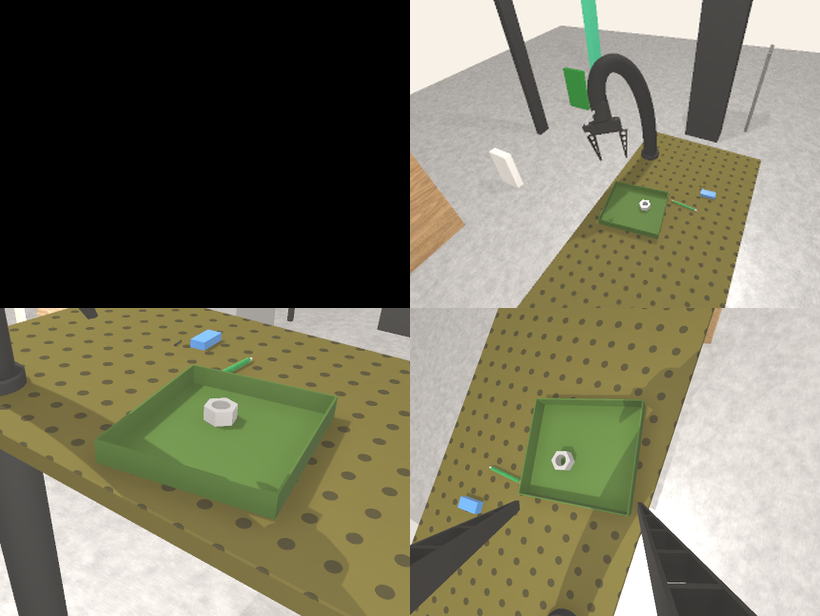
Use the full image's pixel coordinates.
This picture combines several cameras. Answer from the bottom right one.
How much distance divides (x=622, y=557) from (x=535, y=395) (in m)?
0.41

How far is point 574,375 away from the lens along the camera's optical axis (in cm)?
41.2

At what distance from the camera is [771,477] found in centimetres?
99.6

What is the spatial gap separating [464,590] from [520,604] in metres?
0.16

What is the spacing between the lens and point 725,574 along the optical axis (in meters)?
1.00

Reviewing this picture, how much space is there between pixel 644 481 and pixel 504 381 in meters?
0.45

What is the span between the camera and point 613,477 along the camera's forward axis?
13.94 inches

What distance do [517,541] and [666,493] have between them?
919 millimetres

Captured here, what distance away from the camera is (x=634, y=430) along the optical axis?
1.161 ft

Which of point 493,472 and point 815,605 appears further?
point 815,605

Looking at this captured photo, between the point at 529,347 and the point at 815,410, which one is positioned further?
the point at 815,410

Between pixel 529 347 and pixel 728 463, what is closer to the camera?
pixel 529 347

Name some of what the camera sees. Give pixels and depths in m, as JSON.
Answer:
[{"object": "block", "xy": [470, 504], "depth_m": 0.431}, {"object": "nut", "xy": [559, 459], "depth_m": 0.382}, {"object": "tray", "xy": [591, 449], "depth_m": 0.374}, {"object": "pen", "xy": [505, 474], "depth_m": 0.420}]

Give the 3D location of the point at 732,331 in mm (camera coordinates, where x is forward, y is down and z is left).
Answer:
(1148, -838, -755)

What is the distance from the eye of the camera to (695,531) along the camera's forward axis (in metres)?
1.07

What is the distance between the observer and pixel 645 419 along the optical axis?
1.161 ft

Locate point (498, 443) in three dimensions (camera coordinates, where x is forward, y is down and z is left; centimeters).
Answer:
(44.9, -4.6, 29.2)

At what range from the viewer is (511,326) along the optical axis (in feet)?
1.60
